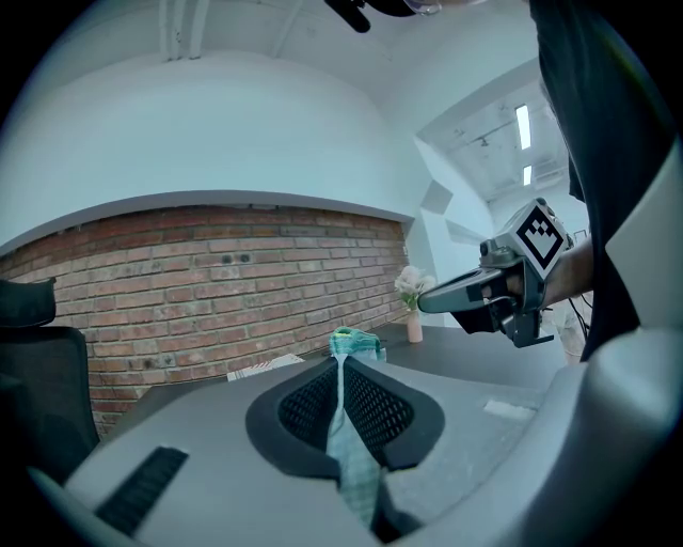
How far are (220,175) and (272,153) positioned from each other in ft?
0.825

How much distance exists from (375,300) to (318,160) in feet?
2.664

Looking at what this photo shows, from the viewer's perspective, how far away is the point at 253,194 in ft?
1.791

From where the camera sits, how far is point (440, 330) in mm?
652

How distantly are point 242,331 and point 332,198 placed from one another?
0.687 meters

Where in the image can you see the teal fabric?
[344, 427]

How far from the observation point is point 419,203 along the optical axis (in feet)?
3.361

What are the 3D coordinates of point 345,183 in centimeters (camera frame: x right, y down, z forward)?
(2.2, -46.7, 76.1)

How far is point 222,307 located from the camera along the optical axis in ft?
1.737

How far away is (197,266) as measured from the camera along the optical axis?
0.500m

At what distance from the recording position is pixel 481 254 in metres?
0.184

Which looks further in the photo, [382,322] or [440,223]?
[440,223]

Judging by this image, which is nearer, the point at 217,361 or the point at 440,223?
the point at 217,361

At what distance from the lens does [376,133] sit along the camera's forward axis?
1.045 meters

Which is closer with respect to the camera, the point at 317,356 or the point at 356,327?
the point at 317,356

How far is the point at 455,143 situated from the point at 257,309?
3.528m

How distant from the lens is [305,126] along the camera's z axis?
0.694 metres

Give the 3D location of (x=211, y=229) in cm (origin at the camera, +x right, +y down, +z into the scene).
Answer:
(-52.4, -18.5, 54.3)
